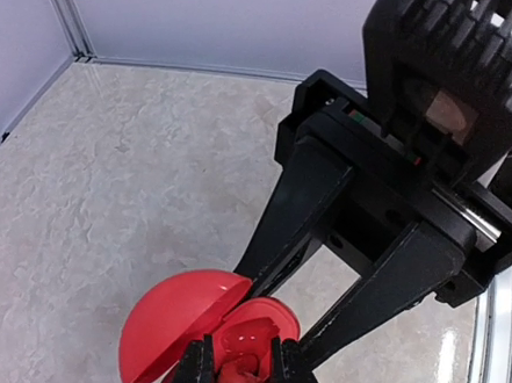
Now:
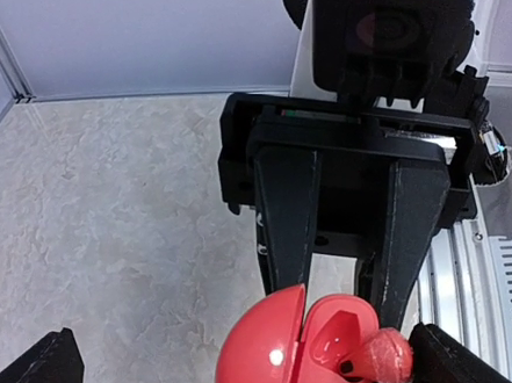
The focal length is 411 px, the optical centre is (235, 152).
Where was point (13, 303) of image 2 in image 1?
[47, 278]
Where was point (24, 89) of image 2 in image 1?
[86, 48]
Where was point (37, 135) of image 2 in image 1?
[94, 99]
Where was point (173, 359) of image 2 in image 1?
hidden
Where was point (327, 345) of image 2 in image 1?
moved
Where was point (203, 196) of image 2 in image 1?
[266, 194]
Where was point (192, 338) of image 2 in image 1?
hidden
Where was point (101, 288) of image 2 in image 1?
[144, 278]
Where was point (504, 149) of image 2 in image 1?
out of view
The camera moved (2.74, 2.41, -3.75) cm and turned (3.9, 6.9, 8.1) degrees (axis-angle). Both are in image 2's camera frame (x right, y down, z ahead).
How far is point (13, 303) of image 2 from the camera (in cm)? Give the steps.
In image 1: (47, 278)
Lens distortion: too large to triangulate
Depth by eye ≈ 42.7 cm
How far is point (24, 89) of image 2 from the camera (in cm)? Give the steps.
In image 1: (86, 48)
Lens distortion: too large to triangulate
Depth by eye ≈ 80.2 cm
